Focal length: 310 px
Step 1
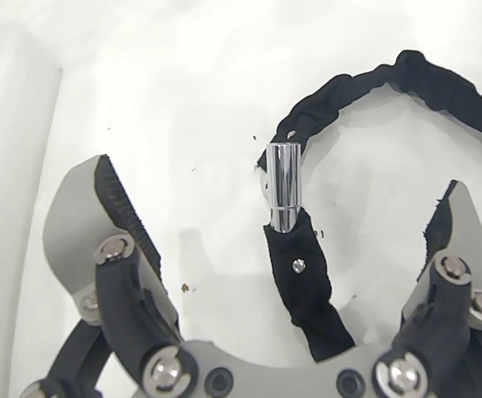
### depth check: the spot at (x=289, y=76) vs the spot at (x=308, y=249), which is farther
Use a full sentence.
For the spot at (x=289, y=76) versus the spot at (x=308, y=249), the deeper object is the spot at (x=289, y=76).

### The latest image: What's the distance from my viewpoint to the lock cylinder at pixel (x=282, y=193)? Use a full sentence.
Along the camera's viewing axis, the lock cylinder at pixel (x=282, y=193) is 162 mm out.

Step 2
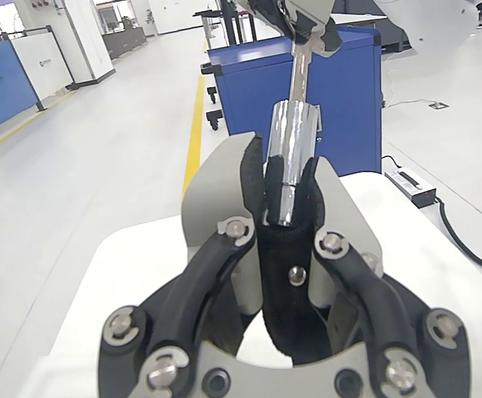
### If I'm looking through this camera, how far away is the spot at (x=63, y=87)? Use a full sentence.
In this image, the depth of the spot at (x=63, y=87) is roughly 5950 mm.

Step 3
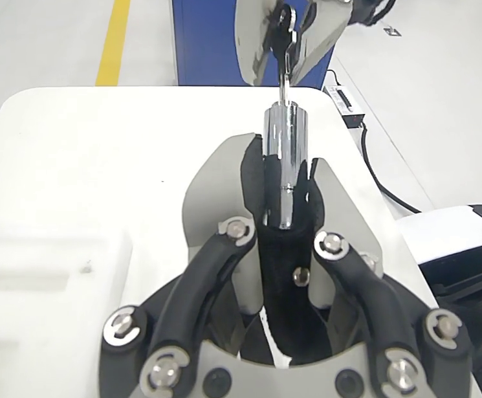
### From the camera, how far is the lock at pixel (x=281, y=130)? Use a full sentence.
By my estimate, the lock at pixel (x=281, y=130) is 120 mm from the camera.

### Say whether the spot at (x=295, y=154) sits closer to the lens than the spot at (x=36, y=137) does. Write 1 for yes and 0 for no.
1

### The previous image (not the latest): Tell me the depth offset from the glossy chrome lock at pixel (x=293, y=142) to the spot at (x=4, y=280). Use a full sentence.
The extra depth of the spot at (x=4, y=280) over the glossy chrome lock at pixel (x=293, y=142) is 1559 mm.

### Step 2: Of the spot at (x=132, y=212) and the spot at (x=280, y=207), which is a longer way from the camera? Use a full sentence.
Of the pair the spot at (x=132, y=212) and the spot at (x=280, y=207), the one farther out is the spot at (x=132, y=212).

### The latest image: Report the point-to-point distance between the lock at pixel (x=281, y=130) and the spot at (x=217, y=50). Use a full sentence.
The straight-line distance between the lock at pixel (x=281, y=130) and the spot at (x=217, y=50) is 1132 mm.

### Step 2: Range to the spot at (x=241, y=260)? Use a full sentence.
From where the picture was taken, the spot at (x=241, y=260) is about 93 mm away.

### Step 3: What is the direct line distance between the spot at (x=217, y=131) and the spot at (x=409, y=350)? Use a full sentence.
A string stretched from the spot at (x=217, y=131) to the spot at (x=409, y=350) would measure 509 mm.

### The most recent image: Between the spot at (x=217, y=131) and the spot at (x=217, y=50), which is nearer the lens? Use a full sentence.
The spot at (x=217, y=50) and the spot at (x=217, y=131) differ in depth, and the closer of them is the spot at (x=217, y=131).

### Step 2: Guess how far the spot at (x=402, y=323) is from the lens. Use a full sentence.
The distance from the camera to the spot at (x=402, y=323) is 70 mm.

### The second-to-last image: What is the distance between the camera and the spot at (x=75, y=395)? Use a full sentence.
The distance between the lens and the spot at (x=75, y=395) is 382 mm.

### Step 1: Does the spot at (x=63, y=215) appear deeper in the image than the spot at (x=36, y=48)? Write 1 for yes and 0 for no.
0

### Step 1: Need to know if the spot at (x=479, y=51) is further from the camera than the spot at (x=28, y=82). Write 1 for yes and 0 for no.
0

